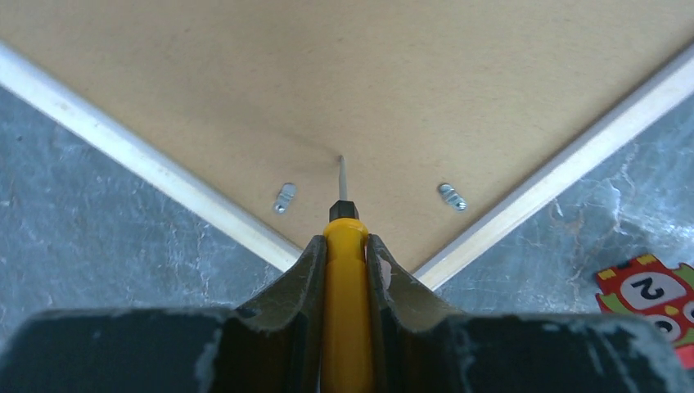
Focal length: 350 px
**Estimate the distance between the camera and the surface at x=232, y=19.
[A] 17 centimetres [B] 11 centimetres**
[A] 17 centimetres

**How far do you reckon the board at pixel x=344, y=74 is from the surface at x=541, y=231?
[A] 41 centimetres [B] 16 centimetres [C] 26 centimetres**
[B] 16 centimetres

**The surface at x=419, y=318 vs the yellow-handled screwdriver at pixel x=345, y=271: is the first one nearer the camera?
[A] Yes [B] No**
[A] Yes

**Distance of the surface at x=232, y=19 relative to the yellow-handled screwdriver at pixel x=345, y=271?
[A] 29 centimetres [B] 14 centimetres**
[B] 14 centimetres

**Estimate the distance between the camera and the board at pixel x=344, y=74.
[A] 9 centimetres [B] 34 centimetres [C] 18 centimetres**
[C] 18 centimetres

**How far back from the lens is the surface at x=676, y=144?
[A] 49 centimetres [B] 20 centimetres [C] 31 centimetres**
[B] 20 centimetres

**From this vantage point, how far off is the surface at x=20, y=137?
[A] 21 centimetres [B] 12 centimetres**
[A] 21 centimetres

